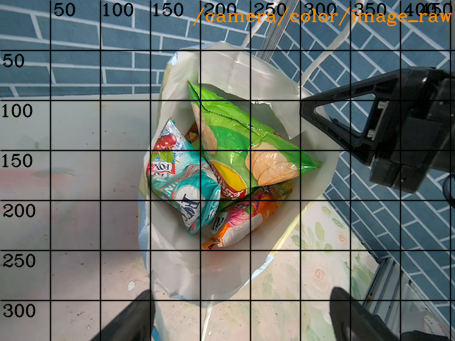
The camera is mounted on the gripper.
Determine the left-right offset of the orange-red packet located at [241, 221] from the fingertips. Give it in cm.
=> right: 0.3cm
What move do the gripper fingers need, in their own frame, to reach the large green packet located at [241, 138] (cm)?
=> right: 0.3cm, up: 3.9cm, forward: 13.8cm
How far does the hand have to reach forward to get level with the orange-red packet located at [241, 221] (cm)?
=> 10.9cm
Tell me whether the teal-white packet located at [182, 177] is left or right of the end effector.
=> left
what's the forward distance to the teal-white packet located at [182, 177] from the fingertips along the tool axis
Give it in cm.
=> 12.6cm
